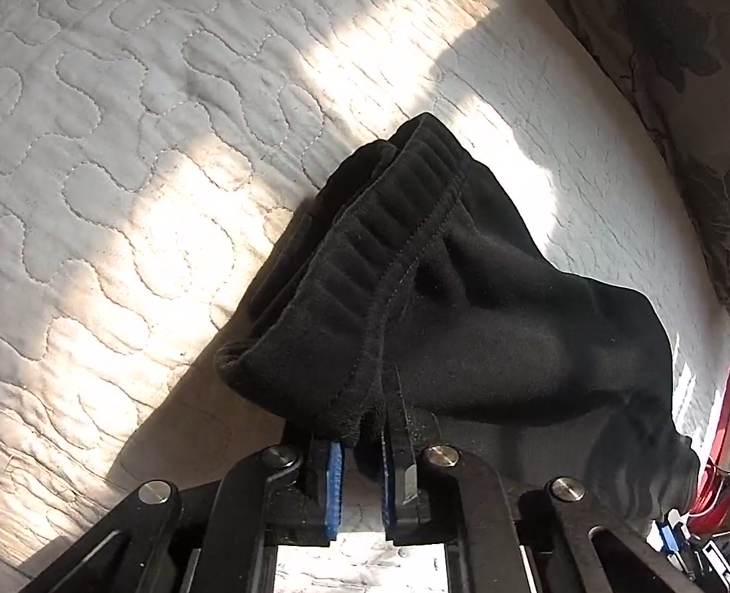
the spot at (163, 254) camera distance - 11.7 centimetres
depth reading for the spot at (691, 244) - 40.8 centimetres
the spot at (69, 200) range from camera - 9.9 centimetres
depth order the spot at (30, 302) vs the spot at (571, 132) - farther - The spot at (571, 132)
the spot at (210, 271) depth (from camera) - 12.6 centimetres
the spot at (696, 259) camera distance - 41.5 centimetres
